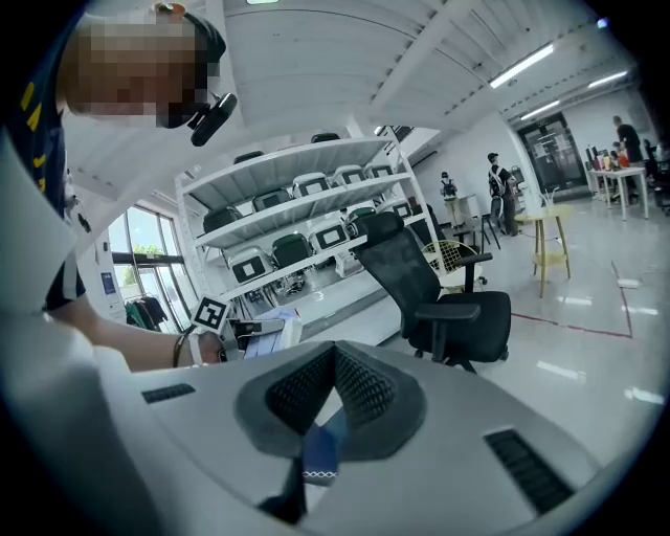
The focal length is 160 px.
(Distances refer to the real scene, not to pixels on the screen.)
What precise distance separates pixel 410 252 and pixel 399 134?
4866 millimetres

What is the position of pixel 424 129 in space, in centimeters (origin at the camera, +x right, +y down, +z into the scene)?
(227.7, -338.7, 292.7)

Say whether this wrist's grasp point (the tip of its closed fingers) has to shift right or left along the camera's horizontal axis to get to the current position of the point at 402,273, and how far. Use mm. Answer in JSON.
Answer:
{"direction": "right", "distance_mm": 410}

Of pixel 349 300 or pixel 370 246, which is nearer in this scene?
pixel 370 246

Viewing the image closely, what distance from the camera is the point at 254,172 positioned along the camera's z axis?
1109 mm

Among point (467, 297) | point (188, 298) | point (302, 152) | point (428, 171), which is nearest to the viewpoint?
point (467, 297)

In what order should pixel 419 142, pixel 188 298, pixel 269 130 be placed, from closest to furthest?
pixel 269 130
pixel 419 142
pixel 188 298

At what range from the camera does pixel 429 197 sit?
467.9cm

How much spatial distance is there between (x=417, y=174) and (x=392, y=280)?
560.6cm

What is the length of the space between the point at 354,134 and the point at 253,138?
131.5 centimetres

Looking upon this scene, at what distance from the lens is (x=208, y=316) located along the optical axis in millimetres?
258

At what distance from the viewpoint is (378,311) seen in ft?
5.86

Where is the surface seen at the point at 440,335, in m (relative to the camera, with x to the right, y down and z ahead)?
(0.427, 0.288, 0.535)

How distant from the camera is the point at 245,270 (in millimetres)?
1114

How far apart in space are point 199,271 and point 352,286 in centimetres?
125.3

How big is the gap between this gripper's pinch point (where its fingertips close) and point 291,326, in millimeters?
282

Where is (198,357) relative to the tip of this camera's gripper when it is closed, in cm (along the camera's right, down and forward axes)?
(-26.7, 13.7, 12.7)

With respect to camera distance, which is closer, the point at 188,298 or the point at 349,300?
the point at 349,300

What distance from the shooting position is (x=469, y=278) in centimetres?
82.8

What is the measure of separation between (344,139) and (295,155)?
0.45m

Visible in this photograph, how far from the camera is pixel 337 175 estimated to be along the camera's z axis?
1.27m

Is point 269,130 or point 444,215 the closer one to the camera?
point 269,130

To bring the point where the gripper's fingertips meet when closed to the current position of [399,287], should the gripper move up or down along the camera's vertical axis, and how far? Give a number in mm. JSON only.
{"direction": "down", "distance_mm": 77}

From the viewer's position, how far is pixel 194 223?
223.22 inches

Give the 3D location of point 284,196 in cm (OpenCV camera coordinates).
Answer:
(-38.9, -53.2, 115.7)

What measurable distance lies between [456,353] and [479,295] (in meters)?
0.43

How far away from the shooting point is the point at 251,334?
0.31 metres
